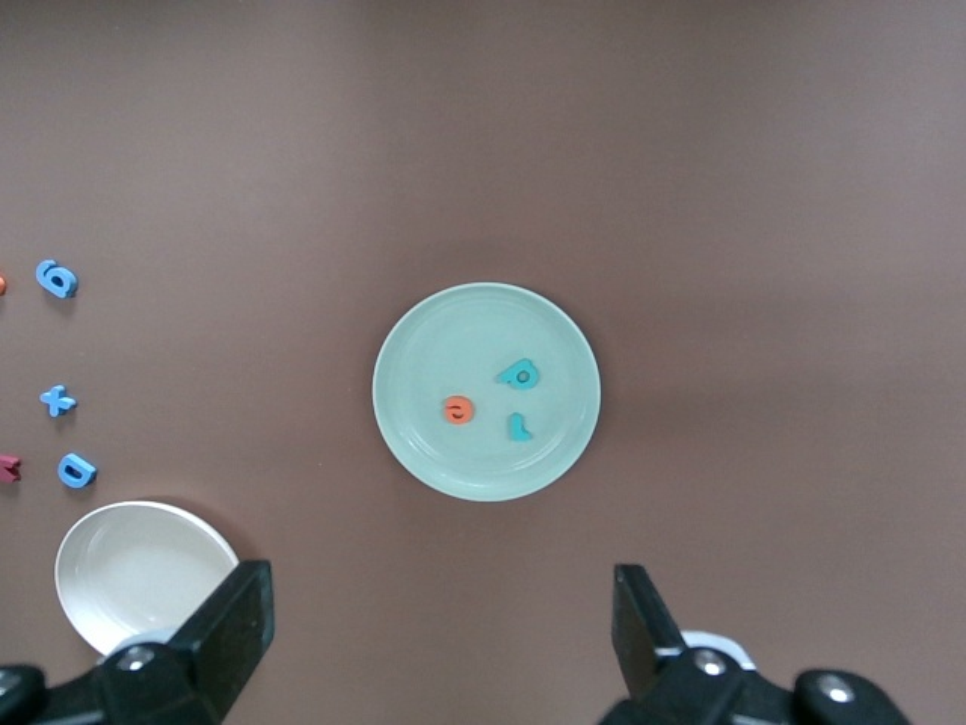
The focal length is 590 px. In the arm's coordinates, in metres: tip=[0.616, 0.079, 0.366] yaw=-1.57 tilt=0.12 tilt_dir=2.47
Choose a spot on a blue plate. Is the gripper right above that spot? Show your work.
Blue plate: at (494, 346)
Spot straight below the gripper: (502, 344)
Error right in the picture ≈ -0.007 m
Error up in the picture ≈ -0.002 m
Picture right, in the arm's axes = (cos(yaw), sin(yaw)) = (cos(-1.57), sin(-1.57)) = (0.001, -1.000)
Picture up, in the arm's axes = (-sin(yaw), cos(yaw)) = (1.000, 0.001)
Move = error right · picture right + error up · picture up = -0.007 · (0.001, -1.000) + (-0.002) · (1.000, 0.001) = (-0.002, 0.007) m
Goal = tip + move = (0.616, 0.079) + (-0.002, 0.007) = (0.614, 0.086) m
Length of the move = √((-0.002)² + 0.007²) = 0.007 m
Lined up (within 0.02 m)? 0.007 < 0.02, so yes
